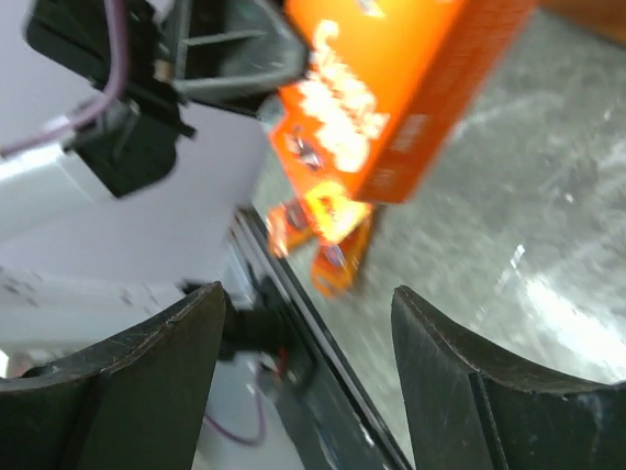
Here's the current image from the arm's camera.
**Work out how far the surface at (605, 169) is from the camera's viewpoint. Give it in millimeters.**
265 millimeters

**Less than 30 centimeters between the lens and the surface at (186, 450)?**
yes

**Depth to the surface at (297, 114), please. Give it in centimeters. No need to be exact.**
18 centimeters

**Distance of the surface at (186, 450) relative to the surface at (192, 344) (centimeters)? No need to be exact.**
3 centimeters

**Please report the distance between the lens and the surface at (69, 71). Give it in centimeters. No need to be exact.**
60 centimeters

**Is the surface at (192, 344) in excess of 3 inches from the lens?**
yes

